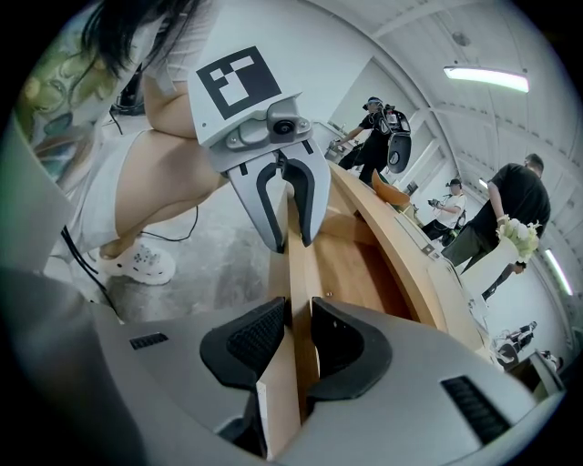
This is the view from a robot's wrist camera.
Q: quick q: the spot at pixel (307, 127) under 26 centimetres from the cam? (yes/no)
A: yes
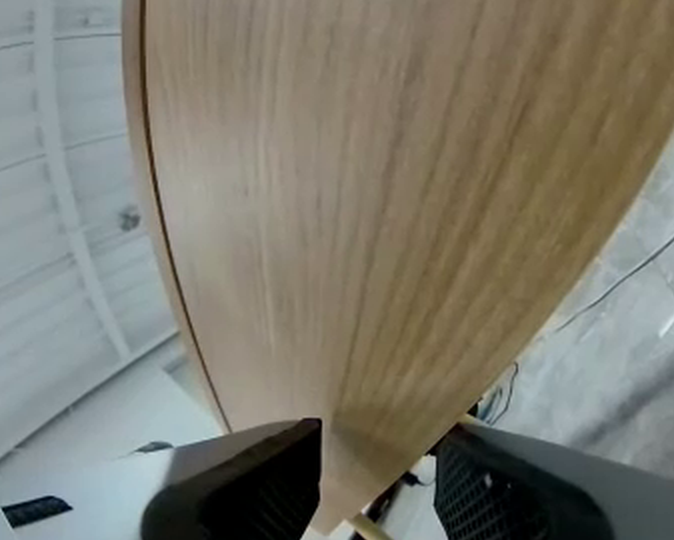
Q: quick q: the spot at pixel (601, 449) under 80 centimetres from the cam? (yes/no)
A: yes
